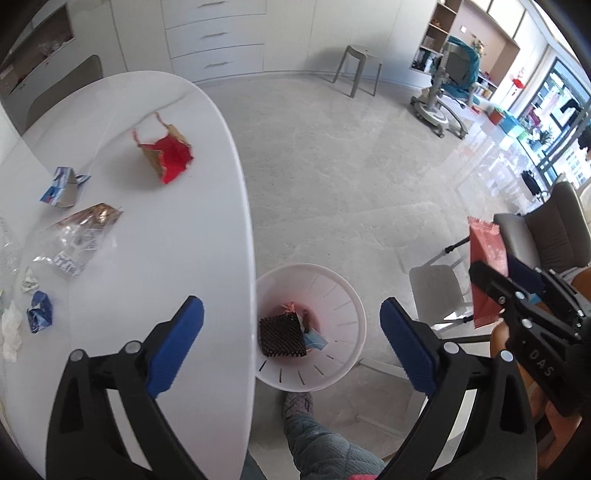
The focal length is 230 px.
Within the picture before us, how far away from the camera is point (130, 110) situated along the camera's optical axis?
0.969 ft

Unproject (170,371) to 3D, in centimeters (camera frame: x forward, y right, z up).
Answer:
(6.9, -4.8, -5.1)

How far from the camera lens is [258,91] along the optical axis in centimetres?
151.4

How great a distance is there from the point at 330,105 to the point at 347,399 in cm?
186.2

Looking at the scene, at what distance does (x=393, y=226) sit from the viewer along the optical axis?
1.121 meters

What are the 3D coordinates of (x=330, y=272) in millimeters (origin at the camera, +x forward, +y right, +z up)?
(437, 76, -61)

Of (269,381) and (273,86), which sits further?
(273,86)

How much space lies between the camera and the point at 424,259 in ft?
3.493

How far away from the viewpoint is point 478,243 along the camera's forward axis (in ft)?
0.395

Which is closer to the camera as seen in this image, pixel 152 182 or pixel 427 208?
pixel 152 182

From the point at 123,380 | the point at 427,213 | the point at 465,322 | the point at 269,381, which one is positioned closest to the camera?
the point at 123,380

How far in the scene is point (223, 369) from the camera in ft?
0.546

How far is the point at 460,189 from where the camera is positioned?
1.336m

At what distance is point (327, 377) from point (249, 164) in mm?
1095

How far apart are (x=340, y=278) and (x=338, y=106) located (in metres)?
1.589

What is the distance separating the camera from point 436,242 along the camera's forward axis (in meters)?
1.114

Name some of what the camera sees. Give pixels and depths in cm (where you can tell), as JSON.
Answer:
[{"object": "smooth white oval table", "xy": [185, 185], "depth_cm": 23.4}, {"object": "torn red-and-kraft paper bag", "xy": [166, 155]}, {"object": "blue scrap", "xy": [40, 312]}, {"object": "blue-and-white carton", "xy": [61, 188]}, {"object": "white slotted bin", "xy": [332, 295], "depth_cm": 49.1}, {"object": "dark mesh sleeve", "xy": [281, 336]}]

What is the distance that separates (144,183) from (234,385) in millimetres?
244
